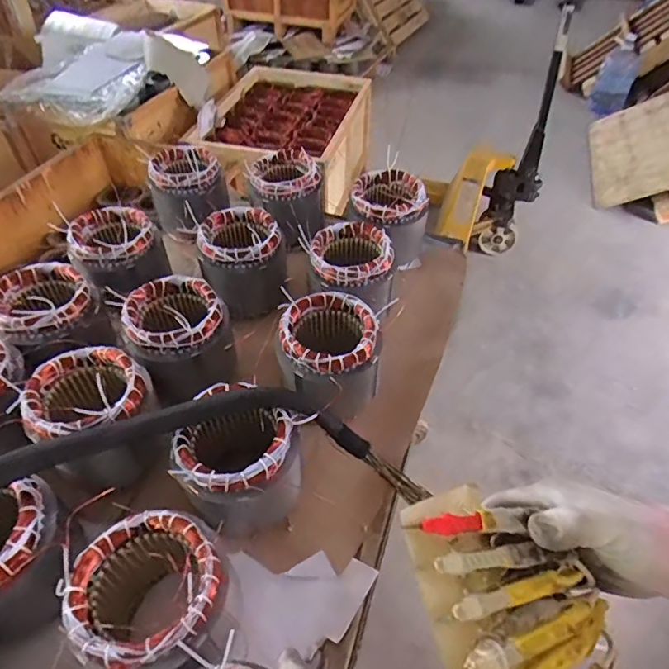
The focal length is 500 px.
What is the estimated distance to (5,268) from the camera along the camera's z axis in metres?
1.738

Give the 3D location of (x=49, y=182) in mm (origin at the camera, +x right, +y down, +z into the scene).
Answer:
(-1077, -577, 1875)

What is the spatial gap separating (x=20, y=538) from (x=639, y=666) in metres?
1.527

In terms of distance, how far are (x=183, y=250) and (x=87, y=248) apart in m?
0.293

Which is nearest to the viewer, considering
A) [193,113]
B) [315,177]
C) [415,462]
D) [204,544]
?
[204,544]

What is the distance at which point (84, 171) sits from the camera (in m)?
2.044

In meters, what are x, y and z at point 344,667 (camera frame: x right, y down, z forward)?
(0.012, 0.384, 0.570)

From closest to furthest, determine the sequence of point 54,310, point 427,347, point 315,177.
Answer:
point 54,310, point 427,347, point 315,177

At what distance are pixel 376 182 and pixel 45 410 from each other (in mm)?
748

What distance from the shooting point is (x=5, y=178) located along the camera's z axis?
2.171 meters

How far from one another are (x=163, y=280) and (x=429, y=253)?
57.1cm

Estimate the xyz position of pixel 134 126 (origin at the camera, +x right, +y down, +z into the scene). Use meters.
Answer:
(-0.907, -0.941, 2.242)

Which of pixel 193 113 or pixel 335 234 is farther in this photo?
pixel 193 113

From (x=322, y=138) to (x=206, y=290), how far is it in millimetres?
2037

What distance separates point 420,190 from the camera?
38.53 inches

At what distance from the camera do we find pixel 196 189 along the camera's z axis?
1.030 meters

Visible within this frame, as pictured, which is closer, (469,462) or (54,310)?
(54,310)

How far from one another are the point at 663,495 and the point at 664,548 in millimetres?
1755

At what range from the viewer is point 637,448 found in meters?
1.863

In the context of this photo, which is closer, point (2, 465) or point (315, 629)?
point (2, 465)

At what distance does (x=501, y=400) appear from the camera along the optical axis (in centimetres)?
198.7

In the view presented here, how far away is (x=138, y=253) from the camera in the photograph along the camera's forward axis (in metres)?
0.872

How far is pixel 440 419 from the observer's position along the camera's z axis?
1838mm
